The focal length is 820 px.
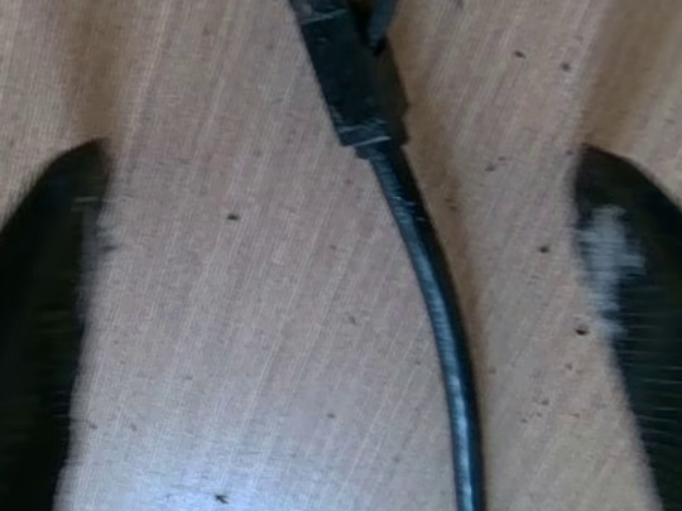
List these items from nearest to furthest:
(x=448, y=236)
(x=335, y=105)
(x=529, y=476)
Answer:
(x=335, y=105) < (x=448, y=236) < (x=529, y=476)

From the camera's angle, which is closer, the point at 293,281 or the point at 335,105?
the point at 335,105

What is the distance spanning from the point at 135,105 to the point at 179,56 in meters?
0.01

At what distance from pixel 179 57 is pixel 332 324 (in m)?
0.05

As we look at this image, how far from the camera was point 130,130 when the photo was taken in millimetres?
128

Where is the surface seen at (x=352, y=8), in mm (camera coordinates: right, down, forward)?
(1, -34, 110)

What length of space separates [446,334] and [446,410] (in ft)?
0.06

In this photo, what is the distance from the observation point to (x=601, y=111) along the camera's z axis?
0.13m

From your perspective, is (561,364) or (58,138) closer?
(58,138)

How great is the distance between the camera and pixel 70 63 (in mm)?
122

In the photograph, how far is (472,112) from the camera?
0.427 feet

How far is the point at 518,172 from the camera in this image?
0.443 feet

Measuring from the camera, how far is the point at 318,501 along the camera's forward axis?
0.540 feet

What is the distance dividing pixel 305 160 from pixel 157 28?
3.1 centimetres

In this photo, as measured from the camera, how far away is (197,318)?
14.5 cm

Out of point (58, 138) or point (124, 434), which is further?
point (124, 434)

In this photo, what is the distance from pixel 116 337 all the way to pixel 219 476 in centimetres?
3.6

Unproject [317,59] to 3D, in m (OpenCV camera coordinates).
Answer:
(-0.004, -0.027, 0.112)

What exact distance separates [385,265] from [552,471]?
0.186 feet

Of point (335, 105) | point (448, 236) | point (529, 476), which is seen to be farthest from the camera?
point (529, 476)

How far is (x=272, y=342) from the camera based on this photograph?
0.15 metres

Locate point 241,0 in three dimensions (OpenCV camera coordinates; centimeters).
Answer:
(-1.5, -3.8, 11.9)

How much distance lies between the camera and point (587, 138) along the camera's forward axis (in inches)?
5.24
